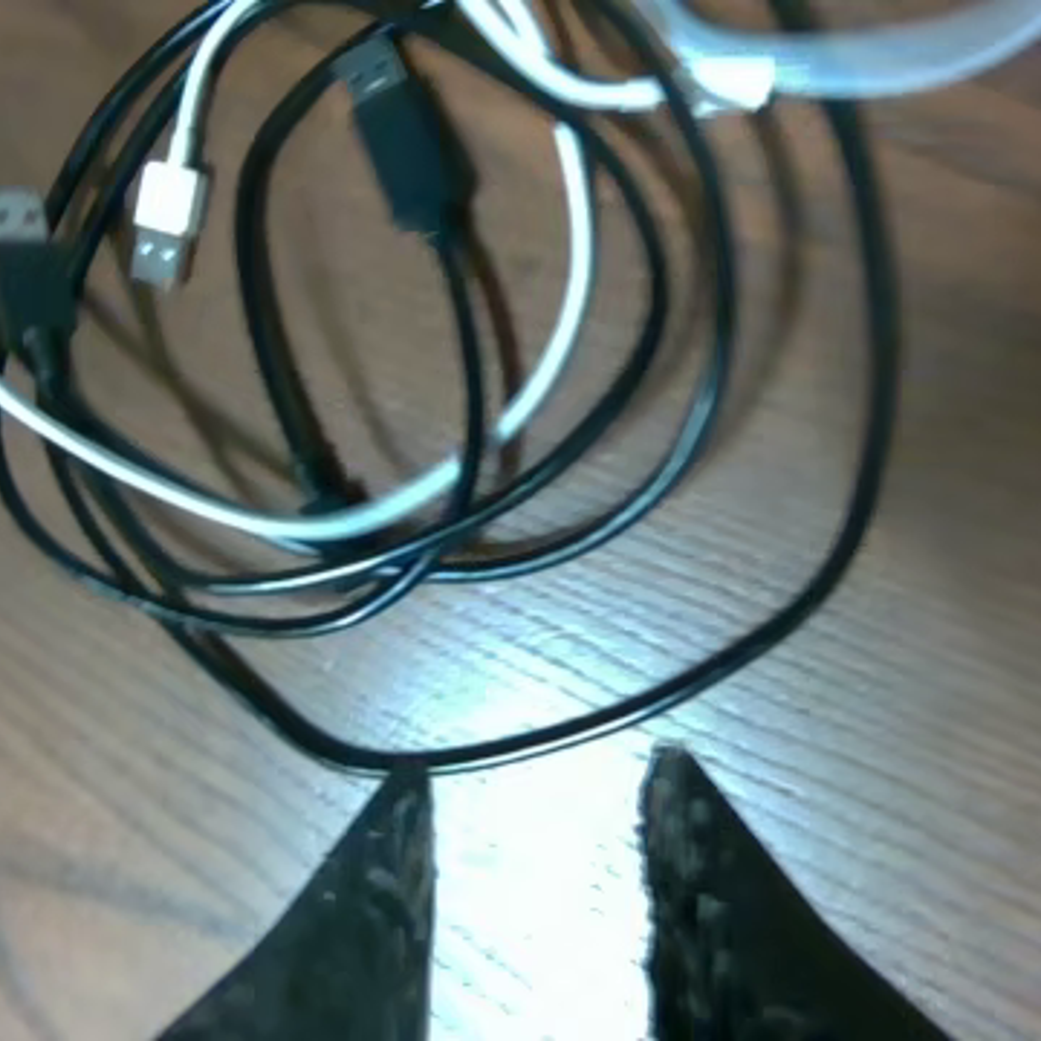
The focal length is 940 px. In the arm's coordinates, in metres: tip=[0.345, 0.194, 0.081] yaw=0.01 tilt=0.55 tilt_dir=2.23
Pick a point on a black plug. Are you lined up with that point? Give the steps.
Black plug: at (426, 177)
Going straight down, the gripper lands at: (688, 702)
Gap right in the image ≈ -0.051 m
Gap up in the image ≈ 0.103 m
Image right, in the arm's axes = (cos(yaw), sin(yaw)) = (cos(0.01), sin(0.01)) = (1.000, 0.010)
Image up, in the arm's axes = (-sin(yaw), cos(yaw)) = (-0.010, 1.000)
Move = gap right * image right + gap up * image up = -0.051 * (1.000, 0.010) + 0.103 * (-0.010, 1.000) = (-0.052, 0.102) m
New position = tip + move = (0.345, 0.194) + (-0.052, 0.102) = (0.293, 0.296) m
Length of the move = sqrt((-0.052)^2 + 0.102^2) = 0.114 m
Lined up (within 0.02 m)? 0.114 >= 0.02, so no
